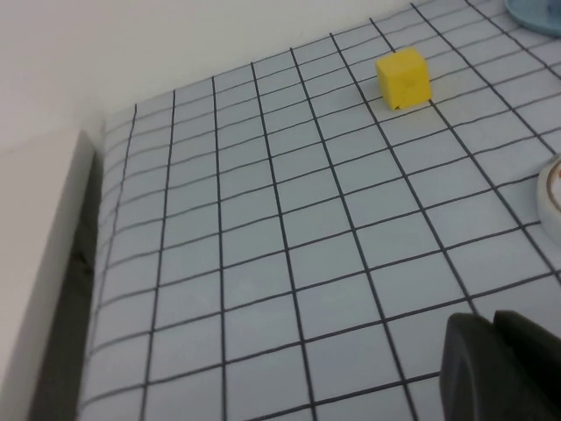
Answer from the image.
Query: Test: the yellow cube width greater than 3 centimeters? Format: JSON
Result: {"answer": true}
